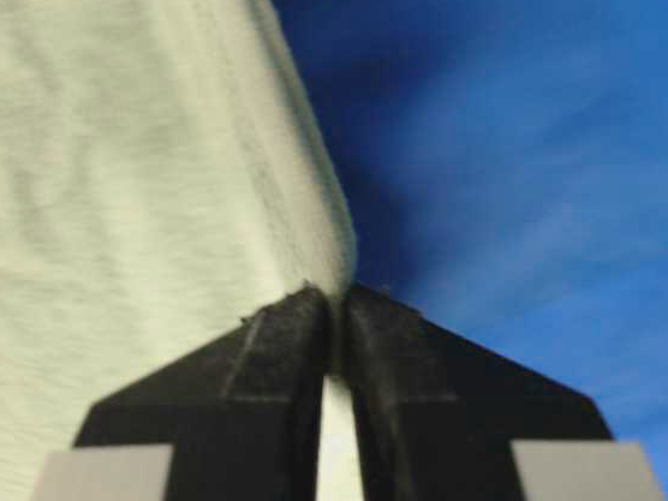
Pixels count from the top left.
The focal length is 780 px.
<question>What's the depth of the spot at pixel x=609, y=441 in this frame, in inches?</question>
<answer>3.2 in</answer>
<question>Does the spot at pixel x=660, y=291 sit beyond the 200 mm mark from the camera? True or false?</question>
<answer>True</answer>
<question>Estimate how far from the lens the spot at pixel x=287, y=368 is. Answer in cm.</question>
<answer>10.2 cm</answer>
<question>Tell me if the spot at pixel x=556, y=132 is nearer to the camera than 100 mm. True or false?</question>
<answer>False</answer>
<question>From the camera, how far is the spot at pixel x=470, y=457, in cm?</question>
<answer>7.9 cm</answer>
